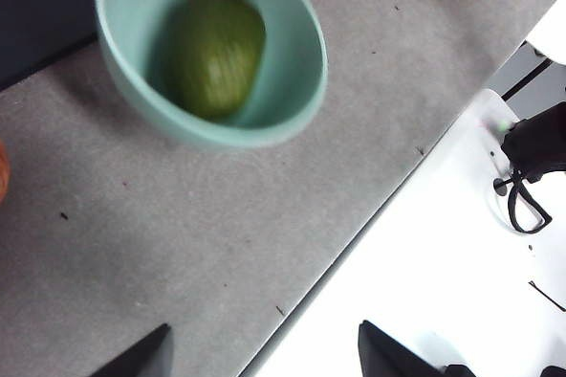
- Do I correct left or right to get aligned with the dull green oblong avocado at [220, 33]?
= left
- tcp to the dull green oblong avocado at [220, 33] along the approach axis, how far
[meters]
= 0.164
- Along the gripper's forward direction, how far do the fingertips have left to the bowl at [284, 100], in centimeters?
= 18.0
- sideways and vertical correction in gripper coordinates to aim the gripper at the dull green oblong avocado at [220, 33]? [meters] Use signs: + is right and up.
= (-0.027, 0.089)
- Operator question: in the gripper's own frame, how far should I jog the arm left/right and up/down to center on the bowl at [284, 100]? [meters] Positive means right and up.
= (0.010, 0.051)
